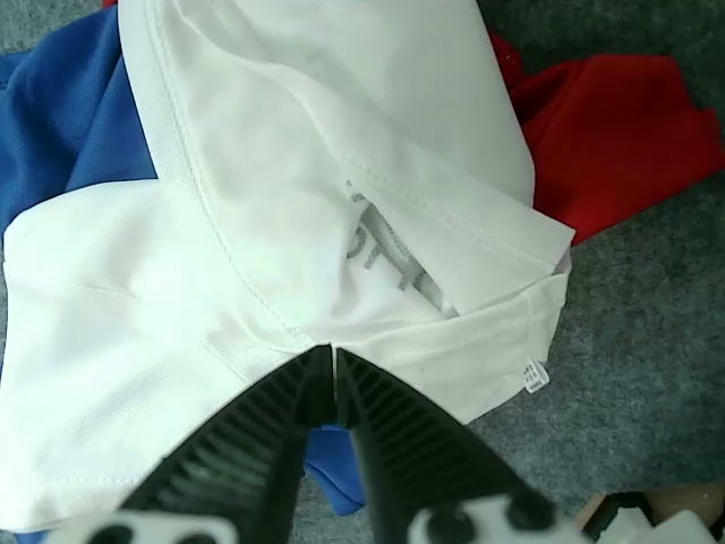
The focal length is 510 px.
Estimate depth: the spot at 450,367. Give it in cm. A rough figure will do. The spot at 450,367 sits about 19 centimeters away.
the spot at 33,194 further than 30 centimeters from cam
True or false? False.
how far is the spot at 450,367 from the spot at 597,186 in real life
Give it in cm. A rough figure will do. About 8 centimeters, straight-line.
Who's closer to the camera, the spot at 597,186 or the spot at 623,371? It's the spot at 597,186.
